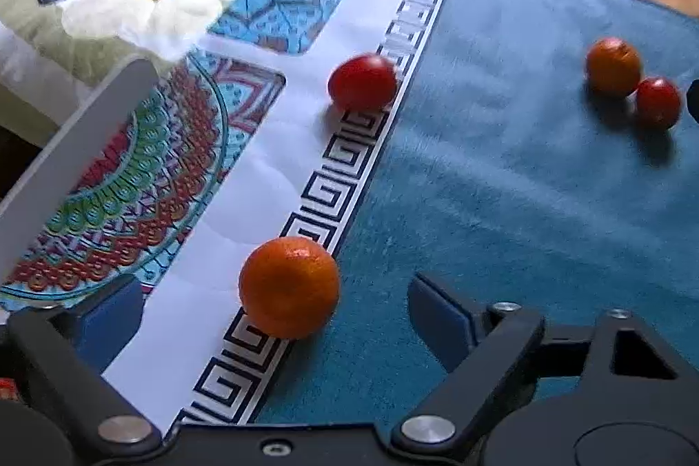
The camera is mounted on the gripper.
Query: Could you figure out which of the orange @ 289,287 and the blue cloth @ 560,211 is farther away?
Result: I'd go with the blue cloth.
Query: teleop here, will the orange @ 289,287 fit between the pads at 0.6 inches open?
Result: No
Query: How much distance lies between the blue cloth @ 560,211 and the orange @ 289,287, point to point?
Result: I get 5 inches.
